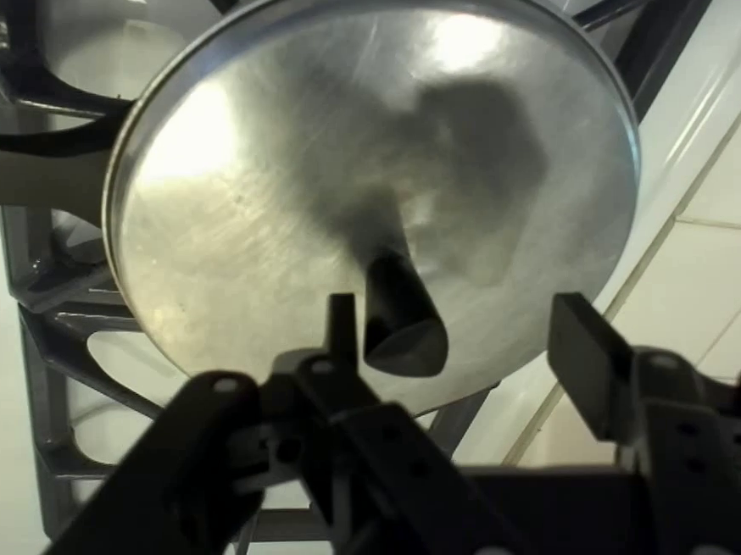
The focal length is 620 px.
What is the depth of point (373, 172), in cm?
16.4
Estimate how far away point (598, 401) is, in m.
0.136
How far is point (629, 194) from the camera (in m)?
0.183
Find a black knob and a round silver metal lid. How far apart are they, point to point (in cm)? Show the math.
Black knob: pixel (403, 317), depth ~ 15.7 cm
Round silver metal lid: pixel (328, 187), depth ~ 16.6 cm
Difference in the image plane ~ 3.9 cm
Depth difference = 16.6 - 15.7 = 0.9 cm
Distance = sqrt(difference in the image plane**2 + depth difference**2) = sqrt(3.9**2 + 0.9**2) = 4.0 cm
